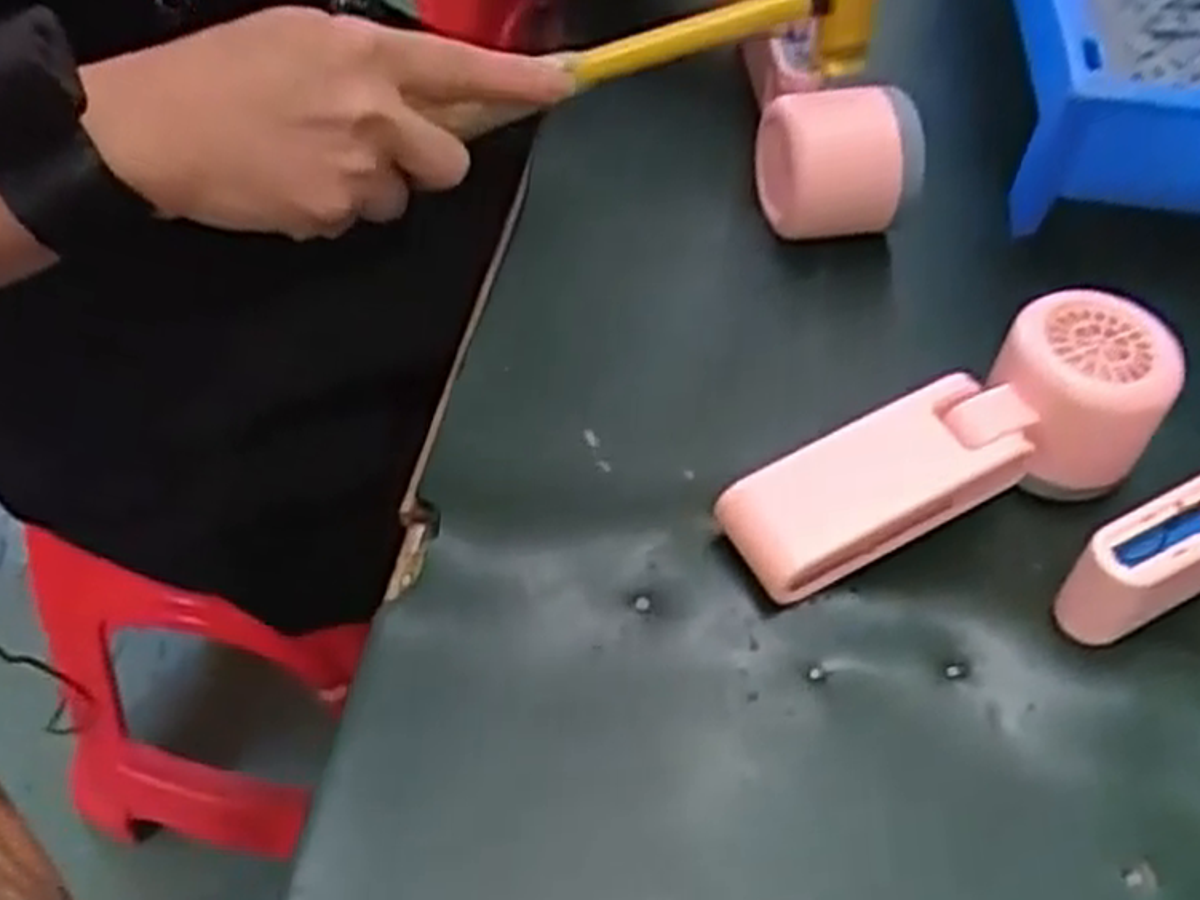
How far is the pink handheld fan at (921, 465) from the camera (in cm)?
41.9
